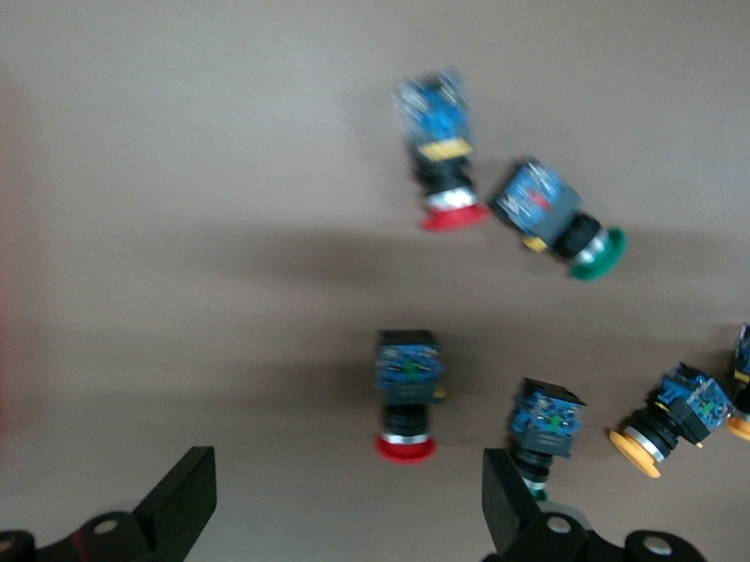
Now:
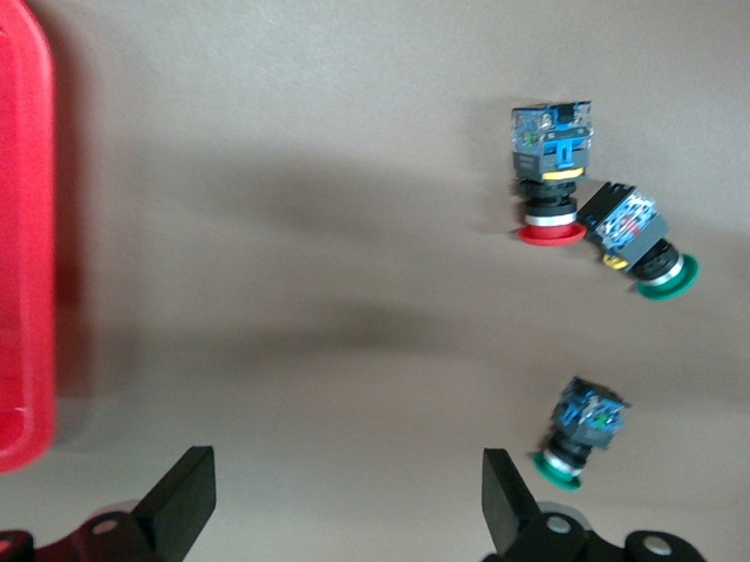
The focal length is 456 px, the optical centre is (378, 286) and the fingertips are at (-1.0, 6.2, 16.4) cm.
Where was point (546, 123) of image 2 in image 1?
[414, 97]
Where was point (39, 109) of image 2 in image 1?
out of view
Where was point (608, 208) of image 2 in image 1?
[512, 186]
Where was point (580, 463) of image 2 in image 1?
[541, 474]
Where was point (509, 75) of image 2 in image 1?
[386, 61]
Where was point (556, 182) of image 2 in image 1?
[445, 160]
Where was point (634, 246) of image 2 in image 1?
[550, 224]
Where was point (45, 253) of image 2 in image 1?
out of view
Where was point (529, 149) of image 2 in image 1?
[411, 129]
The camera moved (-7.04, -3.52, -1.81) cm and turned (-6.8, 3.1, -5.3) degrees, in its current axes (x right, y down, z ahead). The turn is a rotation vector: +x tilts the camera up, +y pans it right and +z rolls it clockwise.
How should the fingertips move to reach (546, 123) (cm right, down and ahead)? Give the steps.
Match in image 1: (414, 97)
Lens distortion: small
Corrected for the turn = (414, 97) rotated by (6.8, -3.1, 5.3) degrees = (411, 34)
Shift in x = 411 - 546 = -135 px
Pixels from centre = 411 - 378 = 33 px
Depth = (focal length * move right - pixels from centre * move ahead) / shift = (456 * (-7.04) - 33 * (-1.81)) / (-135) = (-3210.24 - (-59.73)) / (-135) = -3150.51 / (-135) = 23.3 cm
Right of the camera = (x - centre x) * depth / focal length = (546 - 378) * 23.3 / 456 = 8.6 cm
Down from the camera = (y - centre y) * depth / focal length = (123 - 286) * 23.3 / 456 = -8.3 cm
Offset = (right, down, depth) - fingertips = (8.6, -8.3, 23.3) - (-1.0, 6.2, 16.4) = (9.6, -14.5, 6.9) cm
If I closed now, would that point be between the fingertips? no
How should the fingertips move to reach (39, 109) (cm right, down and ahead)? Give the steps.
Match in image 1: out of view, so can't triangulate
Estimated depth ≈ 20.1 cm
Right of the camera ≈ -15.1 cm
Down from the camera ≈ -7.9 cm
Offset = (right, down, depth) - fingertips = (-15.1, -7.9, 20.1) - (-1.0, 6.2, 16.4) = (-14.1, -14.1, 3.7) cm
If I closed now, would that point be between the fingertips? no
